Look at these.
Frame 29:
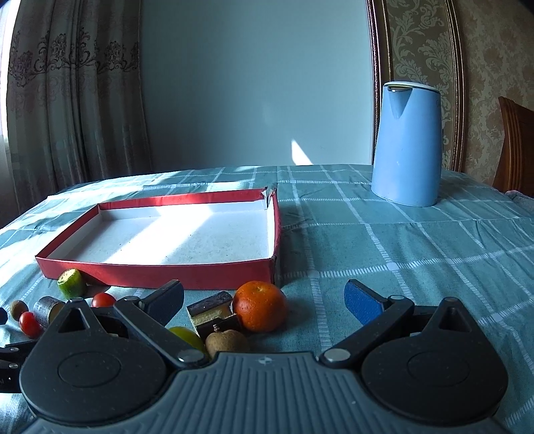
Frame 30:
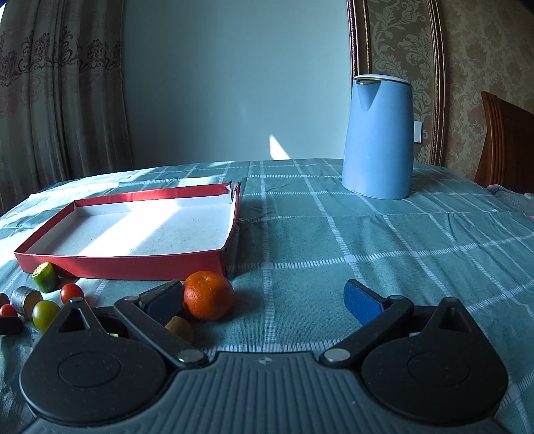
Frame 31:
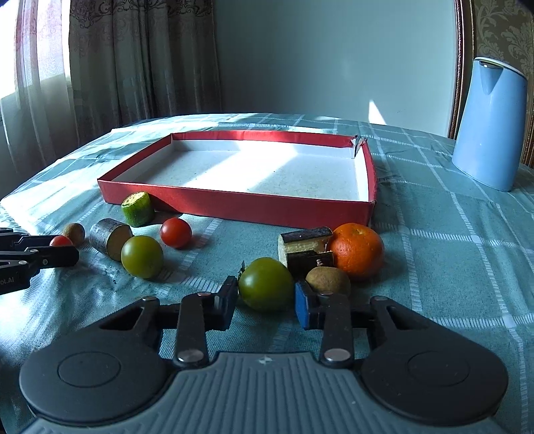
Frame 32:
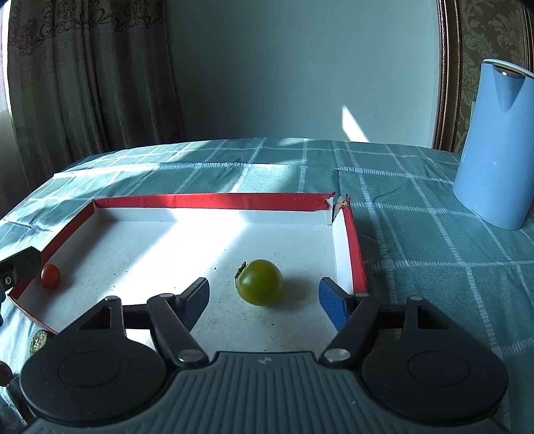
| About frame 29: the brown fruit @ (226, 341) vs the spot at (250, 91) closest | the brown fruit @ (226, 341) |
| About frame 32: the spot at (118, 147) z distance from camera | 94.2 centimeters |
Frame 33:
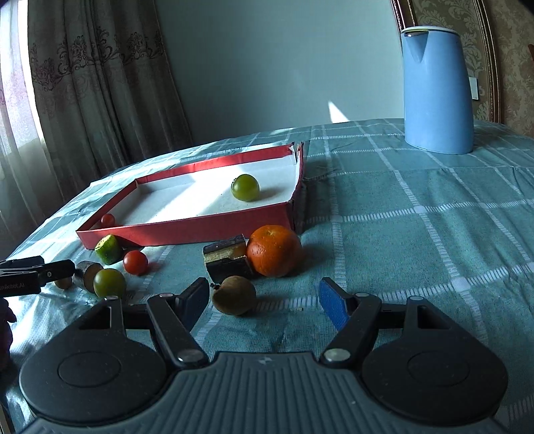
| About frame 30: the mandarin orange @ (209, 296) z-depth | 18.5 centimeters |
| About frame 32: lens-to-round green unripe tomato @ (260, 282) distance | 17.5 centimeters |
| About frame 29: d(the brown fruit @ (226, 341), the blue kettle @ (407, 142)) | 43.0 centimeters |
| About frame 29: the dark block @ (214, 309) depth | 17.7 centimeters |
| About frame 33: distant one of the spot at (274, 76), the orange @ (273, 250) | the spot at (274, 76) |
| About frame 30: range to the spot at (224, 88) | 106.7 centimeters |
